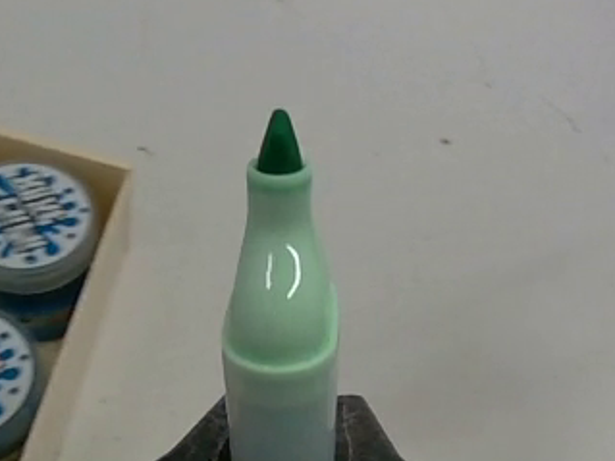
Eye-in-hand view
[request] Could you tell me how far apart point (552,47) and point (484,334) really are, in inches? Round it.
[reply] ~11 in.
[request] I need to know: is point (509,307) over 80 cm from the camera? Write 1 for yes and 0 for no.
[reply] 0
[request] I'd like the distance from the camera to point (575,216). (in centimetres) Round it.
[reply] ~53 cm.
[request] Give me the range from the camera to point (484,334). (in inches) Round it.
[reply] ~18 in.
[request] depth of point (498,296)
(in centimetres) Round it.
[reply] ~48 cm.
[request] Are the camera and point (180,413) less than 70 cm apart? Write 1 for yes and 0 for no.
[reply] 1
